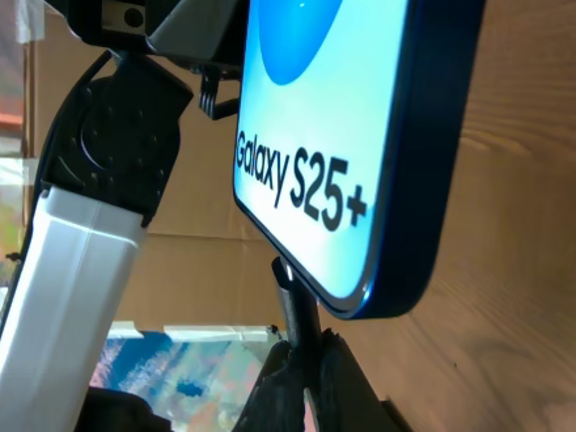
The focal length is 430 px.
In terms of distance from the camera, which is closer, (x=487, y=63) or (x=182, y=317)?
(x=487, y=63)

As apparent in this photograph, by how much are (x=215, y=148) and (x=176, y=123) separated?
65.7cm

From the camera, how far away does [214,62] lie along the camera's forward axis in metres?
0.130

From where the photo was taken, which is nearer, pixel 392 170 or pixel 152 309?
pixel 392 170

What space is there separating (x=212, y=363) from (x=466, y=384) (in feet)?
2.161

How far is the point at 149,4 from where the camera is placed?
0.123 m

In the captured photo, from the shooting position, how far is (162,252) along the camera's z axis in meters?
0.893

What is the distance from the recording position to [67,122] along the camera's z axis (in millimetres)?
205

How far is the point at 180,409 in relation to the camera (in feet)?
3.280

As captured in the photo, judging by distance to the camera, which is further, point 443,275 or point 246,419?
point 443,275

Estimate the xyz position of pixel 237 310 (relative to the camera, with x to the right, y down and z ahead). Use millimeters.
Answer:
(-113, 214, 962)

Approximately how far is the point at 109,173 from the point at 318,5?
180 mm

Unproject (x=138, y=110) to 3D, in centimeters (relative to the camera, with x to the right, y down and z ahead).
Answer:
(-7.4, -5.2, 21.1)

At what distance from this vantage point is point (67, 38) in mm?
759

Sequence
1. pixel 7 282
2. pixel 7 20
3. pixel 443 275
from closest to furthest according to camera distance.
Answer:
pixel 443 275
pixel 7 20
pixel 7 282

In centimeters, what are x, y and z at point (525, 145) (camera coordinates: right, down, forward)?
(23.9, -7.0, 41.9)

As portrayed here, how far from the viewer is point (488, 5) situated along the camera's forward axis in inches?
19.23

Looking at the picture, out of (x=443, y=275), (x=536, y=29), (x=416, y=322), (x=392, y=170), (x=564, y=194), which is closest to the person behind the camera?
(x=392, y=170)

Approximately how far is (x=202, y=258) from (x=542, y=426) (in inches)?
27.08

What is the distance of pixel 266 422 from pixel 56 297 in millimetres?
205

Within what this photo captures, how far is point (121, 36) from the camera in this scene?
0.481 ft

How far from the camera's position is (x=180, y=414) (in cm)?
100.2

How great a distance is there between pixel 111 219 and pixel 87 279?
0.037m
